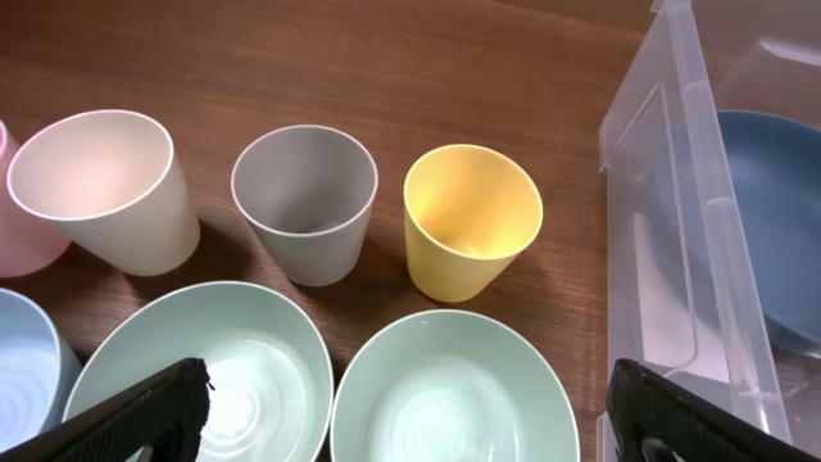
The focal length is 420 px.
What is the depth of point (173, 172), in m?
0.225
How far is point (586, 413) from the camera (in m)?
0.252
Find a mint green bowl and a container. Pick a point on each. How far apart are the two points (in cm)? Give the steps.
Mint green bowl: at (452, 397), depth ~ 24.9 cm
Container: at (727, 57), depth ~ 32.8 cm
Offset in the image plane ~ 32.9 cm
Depth offset = 32.8 - 24.9 = 7.9 cm
Straight-line distance = sqrt(offset in the image plane**2 + depth offset**2) = sqrt(32.9**2 + 7.9**2) = 33.8 cm
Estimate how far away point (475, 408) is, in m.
0.247
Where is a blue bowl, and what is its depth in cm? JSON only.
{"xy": [39, 359], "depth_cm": 23.8}
